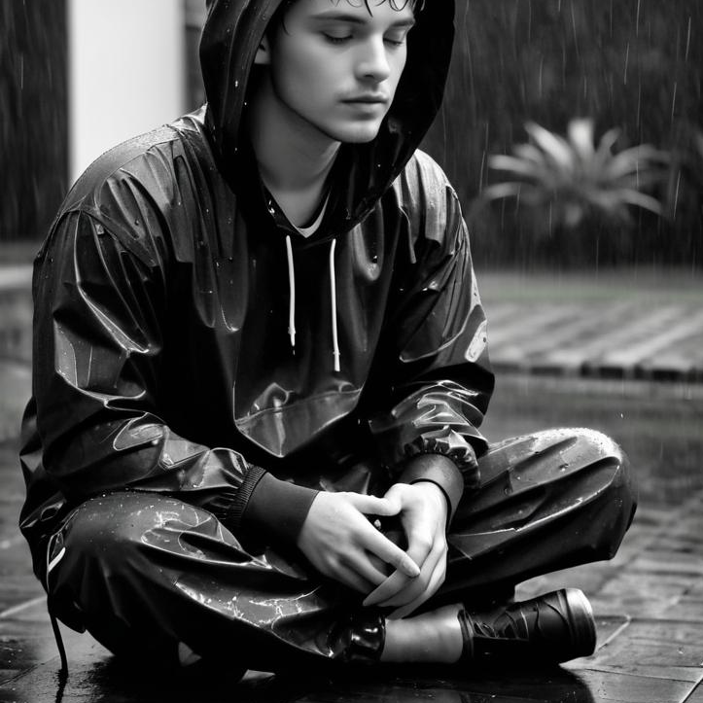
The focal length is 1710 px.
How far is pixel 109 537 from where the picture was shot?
2.96m

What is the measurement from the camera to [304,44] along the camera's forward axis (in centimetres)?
313

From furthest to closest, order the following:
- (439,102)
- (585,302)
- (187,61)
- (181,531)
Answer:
(187,61) → (585,302) → (439,102) → (181,531)

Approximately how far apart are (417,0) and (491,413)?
153 inches

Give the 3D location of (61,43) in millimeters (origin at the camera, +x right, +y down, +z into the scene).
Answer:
(-1999, -2126, 11681)

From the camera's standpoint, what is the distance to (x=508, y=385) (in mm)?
7872

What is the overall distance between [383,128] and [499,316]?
7.00 metres

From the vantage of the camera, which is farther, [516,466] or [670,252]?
[670,252]

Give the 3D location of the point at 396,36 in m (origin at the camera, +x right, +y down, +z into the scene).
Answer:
(0.08, -0.59, 3.19)

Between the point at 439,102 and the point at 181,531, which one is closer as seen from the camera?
the point at 181,531

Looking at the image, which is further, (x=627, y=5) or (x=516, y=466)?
(x=627, y=5)

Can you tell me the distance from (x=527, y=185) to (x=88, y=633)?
11594 millimetres

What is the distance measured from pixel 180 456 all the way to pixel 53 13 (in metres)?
9.16

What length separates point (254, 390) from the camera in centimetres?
329

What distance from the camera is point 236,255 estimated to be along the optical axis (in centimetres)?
324

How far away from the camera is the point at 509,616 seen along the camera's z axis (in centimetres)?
328

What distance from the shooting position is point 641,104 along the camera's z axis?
1472 cm

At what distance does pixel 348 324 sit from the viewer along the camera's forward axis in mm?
3362

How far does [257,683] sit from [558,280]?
404 inches

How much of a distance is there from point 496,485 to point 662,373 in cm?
475

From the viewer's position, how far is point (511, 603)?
3.35 meters

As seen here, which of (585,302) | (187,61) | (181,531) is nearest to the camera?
(181,531)

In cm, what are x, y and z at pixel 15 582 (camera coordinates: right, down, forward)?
(-81, 56, 412)
